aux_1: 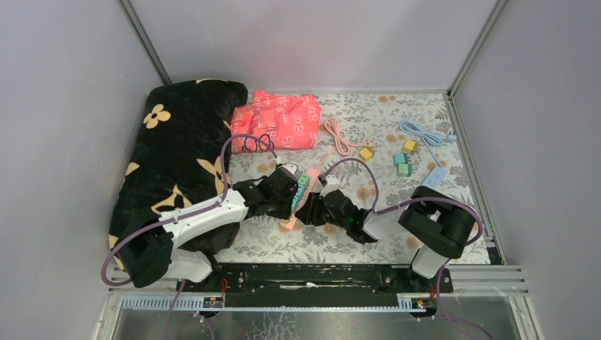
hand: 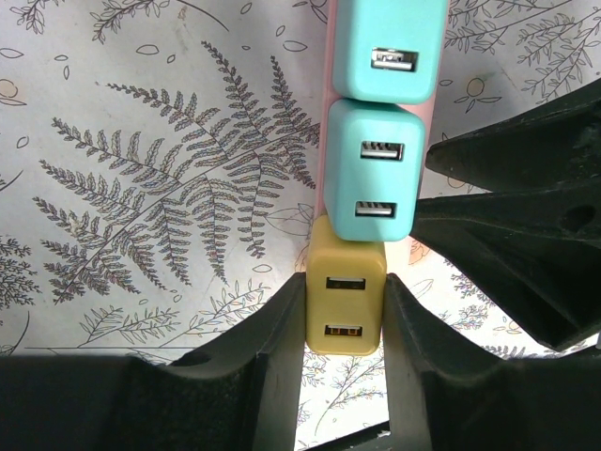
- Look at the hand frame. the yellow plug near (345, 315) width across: 2.5 cm
